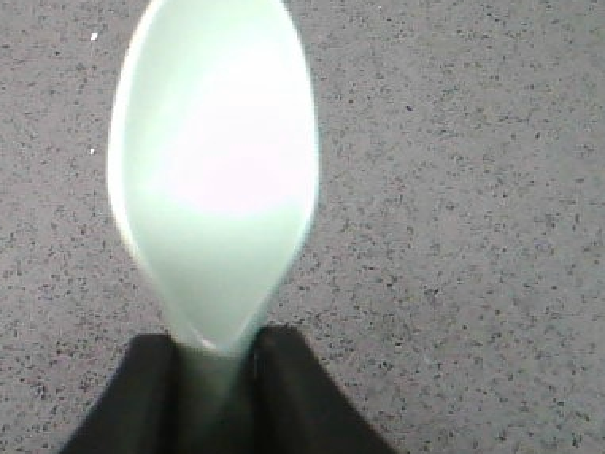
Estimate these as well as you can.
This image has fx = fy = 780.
In this picture, how far from the camera is pixel column 540, row 108? (in inches) A rough figure will do. 18
In this picture, how far from the camera is pixel column 496, row 3? (in inches) A rough figure will do. 19
In this picture, how far from the camera is pixel column 108, row 50? (in inches) A rough figure will do. 18
In this picture, how far from the camera is pixel column 299, row 311? (in inches) A rough figure will do. 16
In this picture, how far from the camera is pixel column 196, row 8? (in inches) A rough figure will do. 4
